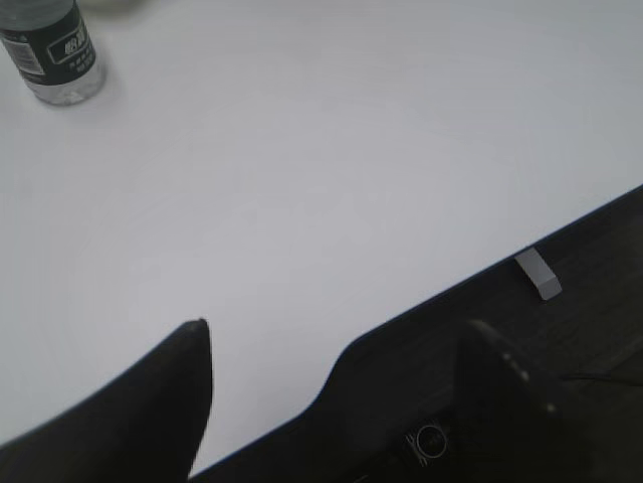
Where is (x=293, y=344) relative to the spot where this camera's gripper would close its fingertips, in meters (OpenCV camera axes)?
(-0.021, 0.047, 0.207)

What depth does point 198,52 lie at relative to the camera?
443mm

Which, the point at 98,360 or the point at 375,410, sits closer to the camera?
the point at 98,360

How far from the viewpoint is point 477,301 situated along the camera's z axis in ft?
3.831

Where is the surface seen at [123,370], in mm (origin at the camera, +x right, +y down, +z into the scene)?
(-124, 90, 310)

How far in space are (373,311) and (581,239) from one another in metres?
1.106

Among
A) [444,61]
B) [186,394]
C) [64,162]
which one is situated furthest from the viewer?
[444,61]

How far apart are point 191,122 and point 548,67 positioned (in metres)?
0.335

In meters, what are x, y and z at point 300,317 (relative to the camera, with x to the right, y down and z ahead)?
(-0.014, 0.063, 0.336)

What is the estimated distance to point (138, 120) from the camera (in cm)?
40.1

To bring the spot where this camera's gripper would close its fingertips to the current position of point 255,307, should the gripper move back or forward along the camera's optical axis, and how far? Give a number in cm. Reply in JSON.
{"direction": "forward", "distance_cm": 21.6}

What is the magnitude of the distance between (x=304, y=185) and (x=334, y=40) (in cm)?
16.4

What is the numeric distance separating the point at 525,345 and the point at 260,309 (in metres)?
0.956

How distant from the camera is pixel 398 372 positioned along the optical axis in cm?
107.9

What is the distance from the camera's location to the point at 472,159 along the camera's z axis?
0.414 metres

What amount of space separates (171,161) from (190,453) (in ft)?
1.016

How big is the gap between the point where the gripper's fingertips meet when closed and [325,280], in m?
0.230

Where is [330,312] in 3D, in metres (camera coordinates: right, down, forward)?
(0.006, 0.060, 0.340)

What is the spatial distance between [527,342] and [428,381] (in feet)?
0.827

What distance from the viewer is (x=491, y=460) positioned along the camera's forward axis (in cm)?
9.8

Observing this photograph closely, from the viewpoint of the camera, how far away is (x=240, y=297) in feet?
1.112

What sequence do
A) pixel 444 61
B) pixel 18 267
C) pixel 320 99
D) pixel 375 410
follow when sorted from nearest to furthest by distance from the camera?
pixel 18 267 → pixel 320 99 → pixel 444 61 → pixel 375 410

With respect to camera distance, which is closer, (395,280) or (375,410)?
(395,280)

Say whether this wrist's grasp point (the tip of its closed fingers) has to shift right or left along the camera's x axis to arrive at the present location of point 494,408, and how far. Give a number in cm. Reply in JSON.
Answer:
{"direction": "right", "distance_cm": 3.1}

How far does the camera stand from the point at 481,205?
0.394m

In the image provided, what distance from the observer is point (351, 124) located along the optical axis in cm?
42.0

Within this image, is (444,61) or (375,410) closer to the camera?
(444,61)
